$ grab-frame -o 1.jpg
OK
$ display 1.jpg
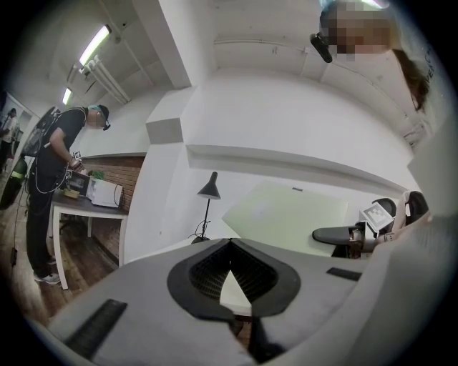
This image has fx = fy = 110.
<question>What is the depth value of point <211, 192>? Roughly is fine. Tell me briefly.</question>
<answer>Its depth is about 61 centimetres.</answer>
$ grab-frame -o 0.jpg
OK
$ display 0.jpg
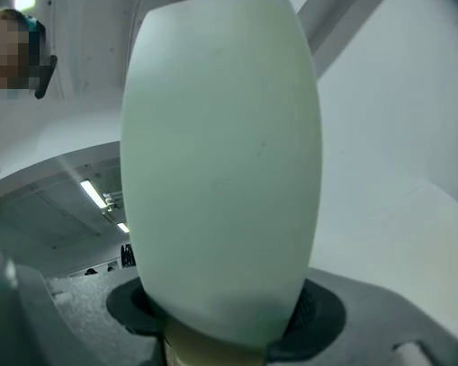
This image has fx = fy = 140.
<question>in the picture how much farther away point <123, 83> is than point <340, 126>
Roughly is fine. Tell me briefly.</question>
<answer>Looks like 98 centimetres.</answer>
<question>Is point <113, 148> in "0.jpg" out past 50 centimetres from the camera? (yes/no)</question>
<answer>Yes.</answer>
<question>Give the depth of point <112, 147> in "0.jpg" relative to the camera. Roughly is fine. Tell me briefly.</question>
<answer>107 centimetres or so.</answer>
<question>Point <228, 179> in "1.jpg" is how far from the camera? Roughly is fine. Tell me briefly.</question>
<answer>The camera is 94 centimetres from point <228, 179> in "1.jpg".</answer>
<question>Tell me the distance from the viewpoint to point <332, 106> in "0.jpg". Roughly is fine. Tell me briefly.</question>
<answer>I'd say 46 centimetres.</answer>
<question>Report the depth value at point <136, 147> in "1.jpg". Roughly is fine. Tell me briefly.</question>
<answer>106 centimetres, roughly.</answer>
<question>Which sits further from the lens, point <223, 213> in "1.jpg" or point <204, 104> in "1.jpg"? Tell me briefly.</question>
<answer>My answer is point <204, 104> in "1.jpg".</answer>
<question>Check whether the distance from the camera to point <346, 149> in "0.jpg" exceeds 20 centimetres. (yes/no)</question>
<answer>Yes.</answer>
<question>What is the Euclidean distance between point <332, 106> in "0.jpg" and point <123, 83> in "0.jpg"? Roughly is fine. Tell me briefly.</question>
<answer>About 248 centimetres, straight-line.</answer>
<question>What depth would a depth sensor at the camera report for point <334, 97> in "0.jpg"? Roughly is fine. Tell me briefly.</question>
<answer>Point <334, 97> in "0.jpg" sits about 44 centimetres away.</answer>
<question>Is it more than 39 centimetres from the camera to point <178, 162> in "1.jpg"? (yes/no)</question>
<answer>Yes.</answer>
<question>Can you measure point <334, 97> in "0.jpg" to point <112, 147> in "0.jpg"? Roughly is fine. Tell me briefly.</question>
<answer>I'd say 170 centimetres.</answer>
